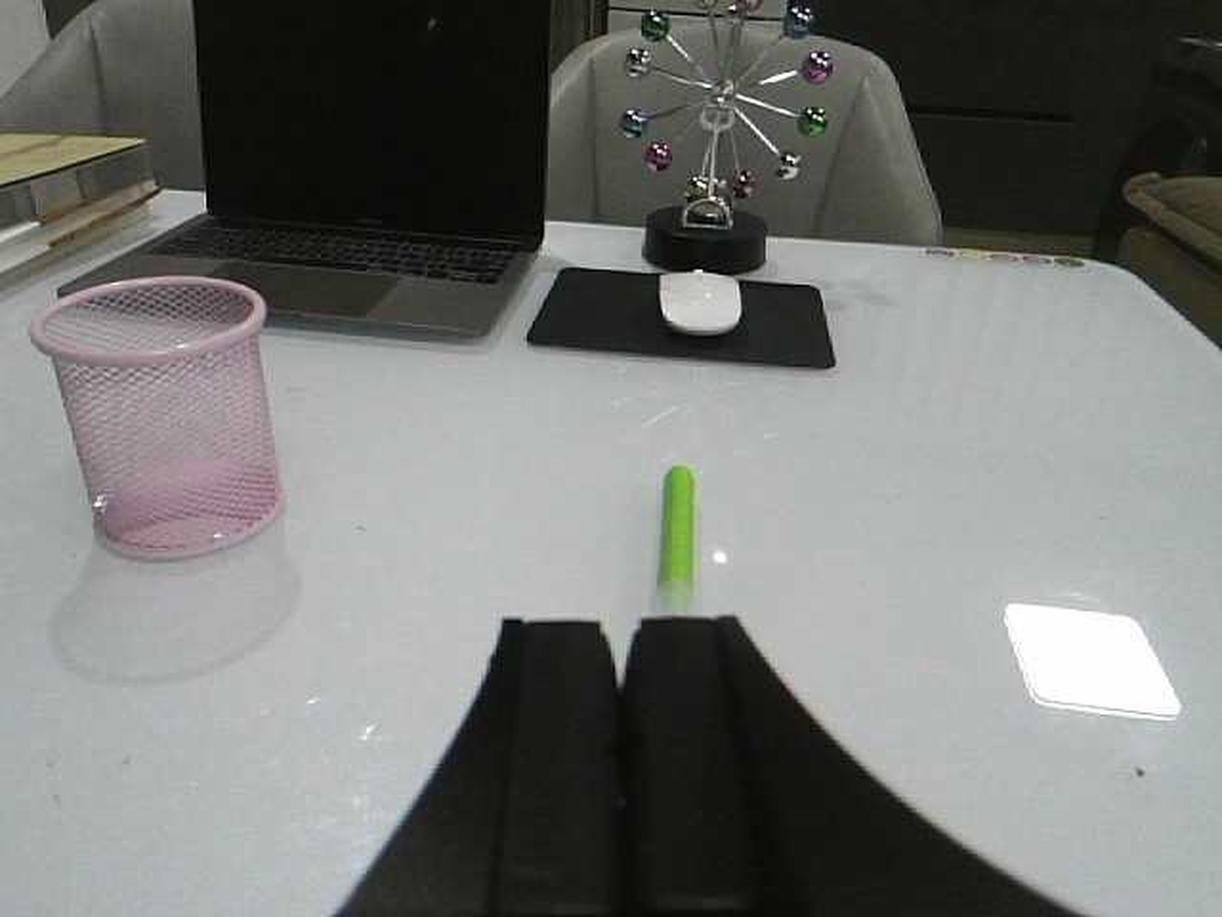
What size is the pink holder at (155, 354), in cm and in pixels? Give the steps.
True size ≈ 12.6 cm
Edges: (144, 280), (169, 556)
Size in the image = √((169 - 144)² + (556 - 280)²) = 277 px
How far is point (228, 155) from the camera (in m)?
0.81
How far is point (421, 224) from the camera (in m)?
0.81
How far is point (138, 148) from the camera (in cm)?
79.6
